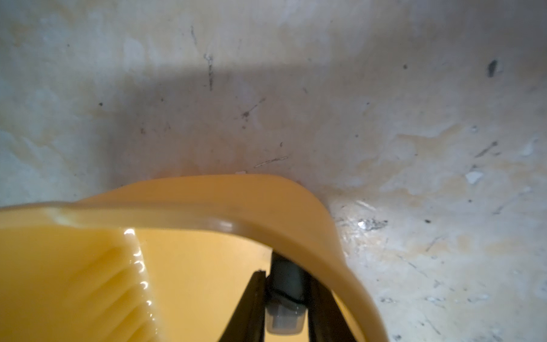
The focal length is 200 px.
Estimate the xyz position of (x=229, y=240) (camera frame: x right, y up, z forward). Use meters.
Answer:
(-0.027, -0.041, 0.128)

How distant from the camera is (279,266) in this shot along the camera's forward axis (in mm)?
83

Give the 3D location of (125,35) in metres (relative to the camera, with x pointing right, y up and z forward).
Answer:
(-0.080, 0.068, 0.110)

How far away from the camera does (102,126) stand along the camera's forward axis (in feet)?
0.419

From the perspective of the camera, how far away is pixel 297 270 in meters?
0.083

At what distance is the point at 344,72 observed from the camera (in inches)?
3.79

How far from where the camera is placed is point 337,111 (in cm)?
10.1

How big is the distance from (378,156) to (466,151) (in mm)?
40

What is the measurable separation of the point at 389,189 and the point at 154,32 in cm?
14.7

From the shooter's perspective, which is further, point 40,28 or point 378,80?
point 40,28

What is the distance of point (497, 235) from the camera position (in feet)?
0.341

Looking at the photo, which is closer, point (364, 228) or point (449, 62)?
point (449, 62)

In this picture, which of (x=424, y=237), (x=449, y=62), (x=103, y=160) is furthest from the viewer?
(x=103, y=160)

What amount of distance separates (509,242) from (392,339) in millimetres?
85

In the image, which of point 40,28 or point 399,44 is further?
point 40,28

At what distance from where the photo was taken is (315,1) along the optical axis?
91 mm

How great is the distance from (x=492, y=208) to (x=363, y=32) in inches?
4.11

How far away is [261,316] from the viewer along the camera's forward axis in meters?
0.070

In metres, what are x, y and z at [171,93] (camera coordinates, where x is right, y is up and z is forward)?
(-0.057, 0.041, 0.114)

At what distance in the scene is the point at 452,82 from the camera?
90 millimetres

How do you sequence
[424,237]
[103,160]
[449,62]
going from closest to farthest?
[449,62]
[424,237]
[103,160]

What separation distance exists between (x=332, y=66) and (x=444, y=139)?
0.207ft

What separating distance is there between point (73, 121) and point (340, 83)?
0.533 ft
